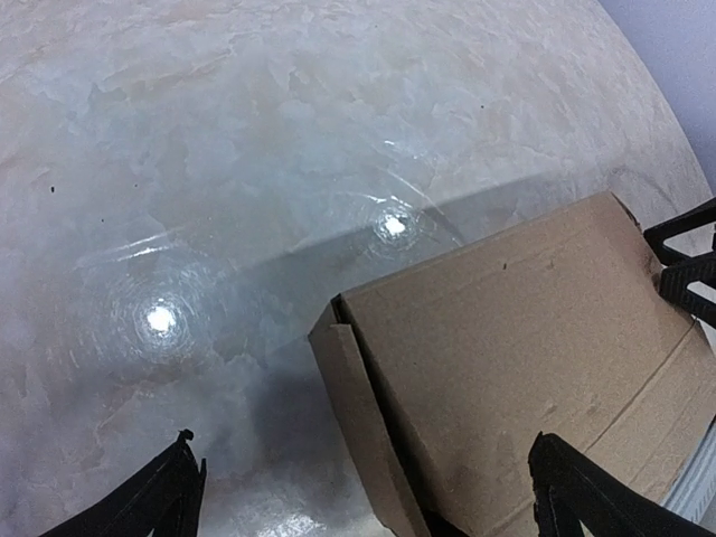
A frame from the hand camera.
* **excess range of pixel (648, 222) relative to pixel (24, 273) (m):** 0.160
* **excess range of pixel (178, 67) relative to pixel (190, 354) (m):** 0.028
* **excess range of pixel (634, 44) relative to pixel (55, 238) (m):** 0.299
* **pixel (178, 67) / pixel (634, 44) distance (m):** 0.635
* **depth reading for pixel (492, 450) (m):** 0.112
